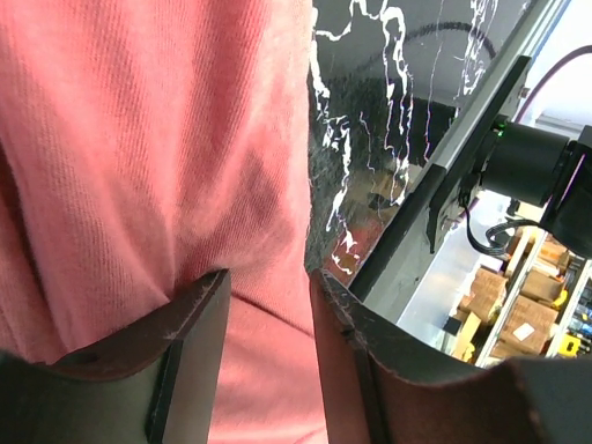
In this image, the depth of the spot at pixel (416, 38) is roughly 21.9 centimeters.
The depth of the spot at pixel (446, 120) is 31.9 centimeters.
Along the camera's viewing axis, the spot at pixel (257, 350) is 16.7 centimeters out.
The depth at the spot at pixel (408, 9) is 19.9 centimeters.
Of the spot at pixel (586, 153) and the spot at pixel (200, 364), the more distant from the viewpoint is the spot at pixel (586, 153).
